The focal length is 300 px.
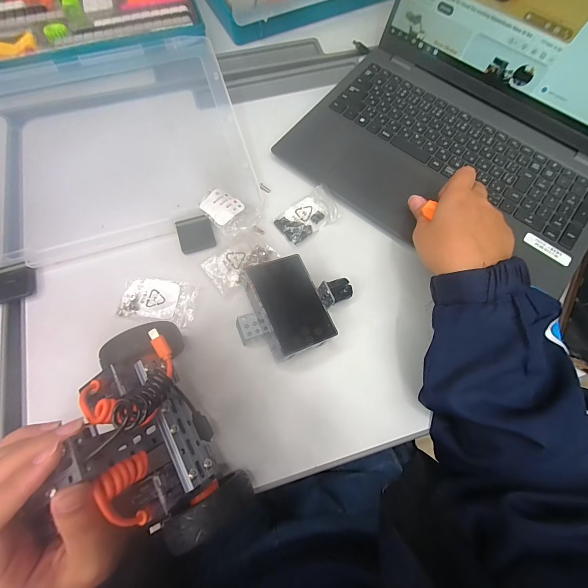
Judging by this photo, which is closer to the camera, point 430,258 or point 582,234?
point 430,258

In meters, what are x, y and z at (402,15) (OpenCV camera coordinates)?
(0.142, -0.363, 0.395)

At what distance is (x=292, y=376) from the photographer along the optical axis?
297 mm

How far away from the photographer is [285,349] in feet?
0.85

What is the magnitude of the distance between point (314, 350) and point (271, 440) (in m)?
0.09

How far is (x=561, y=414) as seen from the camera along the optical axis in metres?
0.22

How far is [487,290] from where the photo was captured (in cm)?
22.9

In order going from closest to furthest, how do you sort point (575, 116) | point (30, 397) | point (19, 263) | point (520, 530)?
point (520, 530), point (30, 397), point (19, 263), point (575, 116)

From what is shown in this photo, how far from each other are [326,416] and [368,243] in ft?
0.63

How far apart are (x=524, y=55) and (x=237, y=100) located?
346 millimetres

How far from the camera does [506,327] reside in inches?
8.71

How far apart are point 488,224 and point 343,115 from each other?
23.7 cm

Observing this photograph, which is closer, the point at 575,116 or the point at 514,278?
the point at 514,278

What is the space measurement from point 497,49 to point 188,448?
1.755 feet

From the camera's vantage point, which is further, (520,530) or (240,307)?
(240,307)

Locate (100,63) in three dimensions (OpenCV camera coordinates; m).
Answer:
(-0.251, -0.299, 0.394)

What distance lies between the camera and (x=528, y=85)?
0.37 metres

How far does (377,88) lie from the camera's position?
400 mm

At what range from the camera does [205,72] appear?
1.313 feet

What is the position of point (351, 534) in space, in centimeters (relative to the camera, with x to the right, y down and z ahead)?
(6.7, 28.1, 35.4)

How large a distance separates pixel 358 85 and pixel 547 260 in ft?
1.03

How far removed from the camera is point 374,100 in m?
0.39

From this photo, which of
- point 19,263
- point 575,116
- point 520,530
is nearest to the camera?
point 520,530
